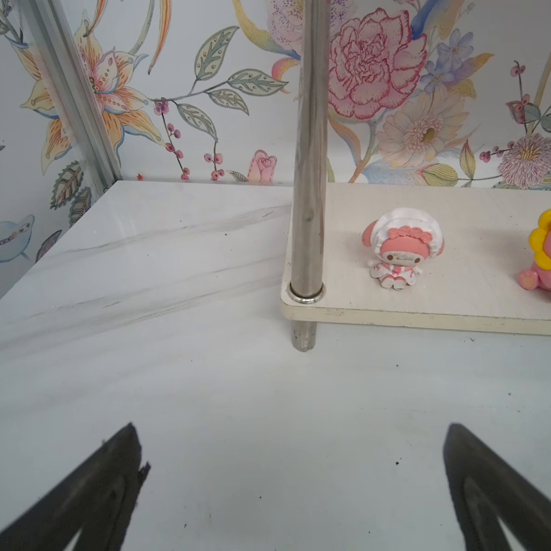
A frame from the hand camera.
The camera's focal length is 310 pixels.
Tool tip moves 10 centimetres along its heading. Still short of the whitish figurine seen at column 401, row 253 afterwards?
Yes
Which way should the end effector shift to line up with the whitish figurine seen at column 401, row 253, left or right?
Right, as far as I can tell.
